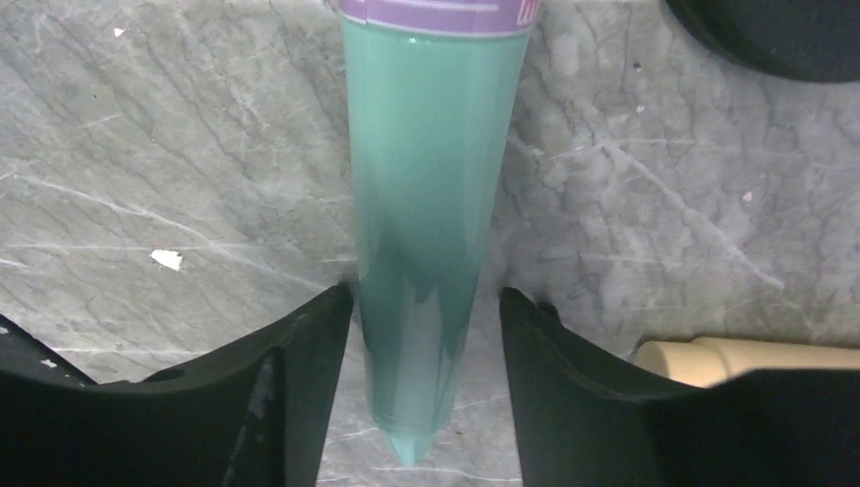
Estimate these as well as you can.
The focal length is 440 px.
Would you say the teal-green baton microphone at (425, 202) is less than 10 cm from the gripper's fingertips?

yes

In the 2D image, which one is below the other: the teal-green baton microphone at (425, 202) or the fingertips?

the fingertips

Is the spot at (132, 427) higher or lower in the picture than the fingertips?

lower

